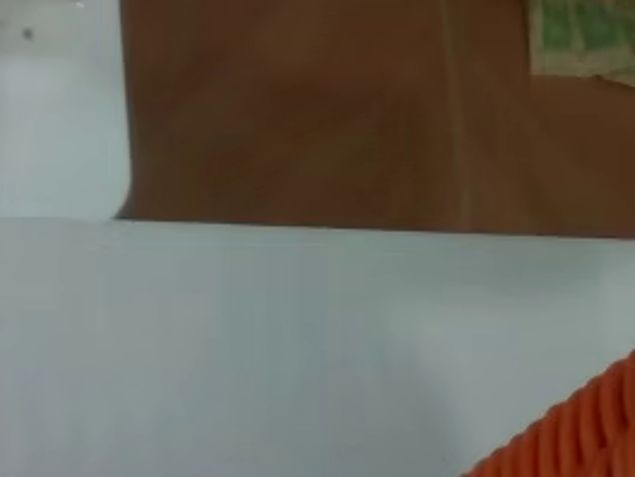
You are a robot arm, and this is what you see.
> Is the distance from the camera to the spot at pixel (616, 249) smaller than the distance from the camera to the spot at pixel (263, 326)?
No
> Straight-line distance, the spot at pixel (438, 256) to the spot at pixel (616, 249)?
80 mm
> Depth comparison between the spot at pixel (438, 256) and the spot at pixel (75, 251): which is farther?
The spot at pixel (438, 256)
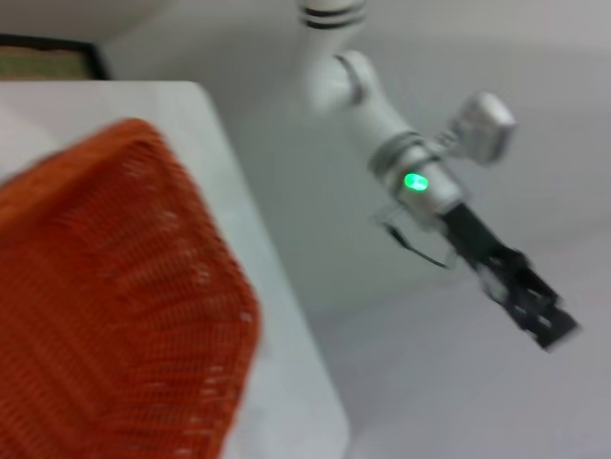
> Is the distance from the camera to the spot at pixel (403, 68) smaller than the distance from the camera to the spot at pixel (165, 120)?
No
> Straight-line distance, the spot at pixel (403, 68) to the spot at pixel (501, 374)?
632 mm
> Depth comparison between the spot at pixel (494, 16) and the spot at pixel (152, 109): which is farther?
The spot at pixel (494, 16)
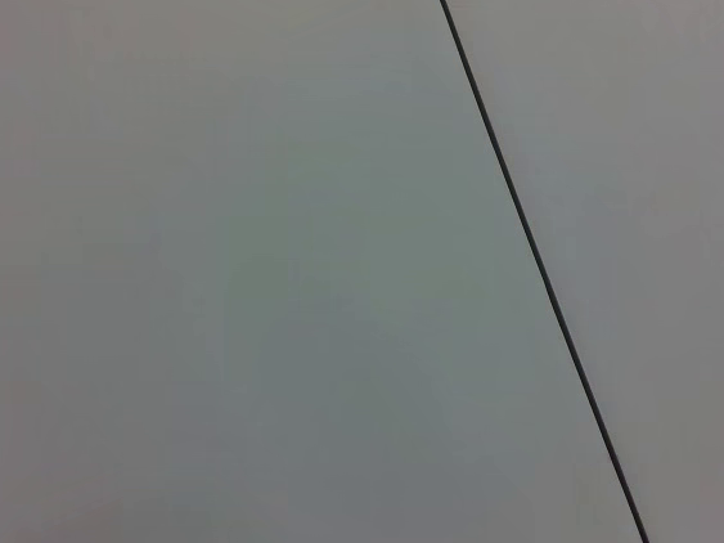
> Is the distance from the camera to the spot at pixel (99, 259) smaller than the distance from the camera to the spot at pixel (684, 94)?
No
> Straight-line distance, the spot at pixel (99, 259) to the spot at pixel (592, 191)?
305 mm
